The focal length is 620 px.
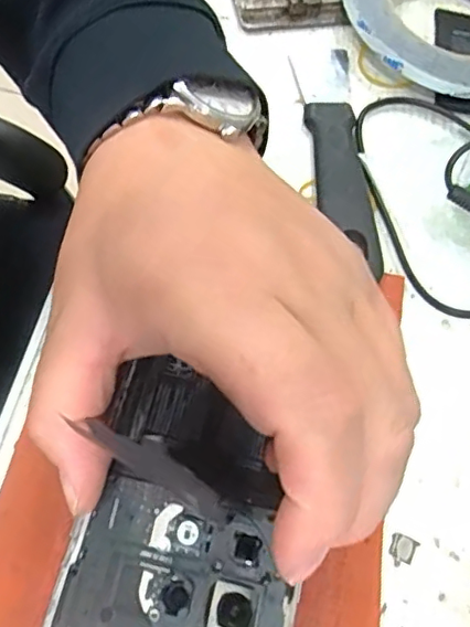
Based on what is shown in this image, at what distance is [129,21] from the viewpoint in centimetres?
22.2

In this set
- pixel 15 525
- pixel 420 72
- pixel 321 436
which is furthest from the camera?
pixel 420 72

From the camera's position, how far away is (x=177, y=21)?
22.6 cm

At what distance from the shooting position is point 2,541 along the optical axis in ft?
0.79

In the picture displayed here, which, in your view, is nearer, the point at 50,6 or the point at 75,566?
the point at 75,566

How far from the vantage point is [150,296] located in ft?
0.54

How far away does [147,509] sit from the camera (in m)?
0.20

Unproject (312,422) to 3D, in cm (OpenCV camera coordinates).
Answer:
(1.7, 2.4, 14.2)

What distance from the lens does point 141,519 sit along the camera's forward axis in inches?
7.99

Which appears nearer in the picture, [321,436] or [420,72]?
[321,436]

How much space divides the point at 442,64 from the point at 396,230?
0.352ft

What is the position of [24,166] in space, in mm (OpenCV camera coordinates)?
(-170, -120, 491)

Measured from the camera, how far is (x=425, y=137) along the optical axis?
0.34 meters

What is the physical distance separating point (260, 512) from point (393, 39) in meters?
0.27

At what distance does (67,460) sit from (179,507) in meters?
0.04

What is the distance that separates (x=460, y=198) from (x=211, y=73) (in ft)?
0.49

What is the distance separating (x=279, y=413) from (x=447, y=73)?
0.879 feet

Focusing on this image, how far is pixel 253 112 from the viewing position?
0.726ft

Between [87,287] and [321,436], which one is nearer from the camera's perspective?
[321,436]

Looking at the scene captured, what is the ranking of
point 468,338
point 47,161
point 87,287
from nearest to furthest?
point 87,287
point 468,338
point 47,161

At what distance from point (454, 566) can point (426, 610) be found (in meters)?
0.02

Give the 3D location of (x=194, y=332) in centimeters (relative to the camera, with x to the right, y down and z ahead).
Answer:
(-1.0, 0.4, 15.5)

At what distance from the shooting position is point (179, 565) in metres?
0.20
